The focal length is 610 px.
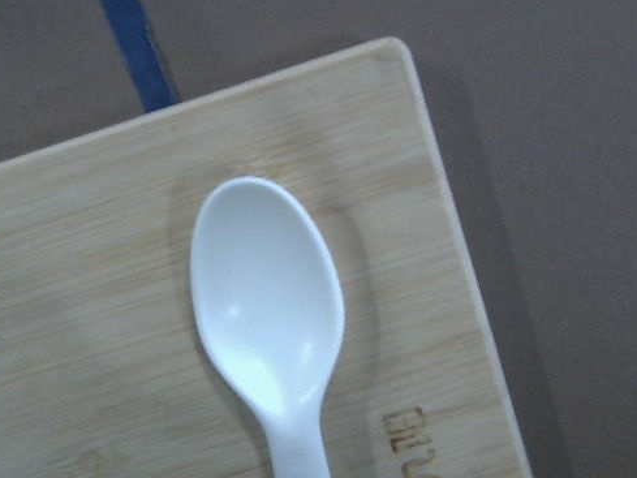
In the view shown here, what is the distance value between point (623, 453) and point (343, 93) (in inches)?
4.87

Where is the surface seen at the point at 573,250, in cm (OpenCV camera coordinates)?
(6.7, 0.3, 16.1)

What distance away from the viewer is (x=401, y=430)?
150 millimetres

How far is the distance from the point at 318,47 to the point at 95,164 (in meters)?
0.062

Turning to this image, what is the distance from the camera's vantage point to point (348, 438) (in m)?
0.150

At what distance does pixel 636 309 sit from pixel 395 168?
7.8 centimetres

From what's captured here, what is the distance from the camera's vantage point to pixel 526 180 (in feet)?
0.518

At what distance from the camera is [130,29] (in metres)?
0.150

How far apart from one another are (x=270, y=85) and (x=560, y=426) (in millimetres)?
118

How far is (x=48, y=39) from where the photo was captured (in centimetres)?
15.0

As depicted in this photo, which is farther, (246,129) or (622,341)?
(622,341)

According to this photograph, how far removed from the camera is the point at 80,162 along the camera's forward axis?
13.9 centimetres

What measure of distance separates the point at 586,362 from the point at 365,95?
0.306 ft

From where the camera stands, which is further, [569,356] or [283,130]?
[569,356]

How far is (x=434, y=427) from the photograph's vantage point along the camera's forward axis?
15.0 centimetres

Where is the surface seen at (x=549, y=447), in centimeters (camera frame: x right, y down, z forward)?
(6.2, 5.7, 16.7)

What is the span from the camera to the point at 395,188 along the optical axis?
14.1cm

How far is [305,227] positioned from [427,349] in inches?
1.68

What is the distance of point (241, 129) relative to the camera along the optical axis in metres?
0.139

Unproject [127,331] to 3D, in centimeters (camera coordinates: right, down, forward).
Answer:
(-4.6, 2.2, 14.5)

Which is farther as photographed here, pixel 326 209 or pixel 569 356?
pixel 569 356
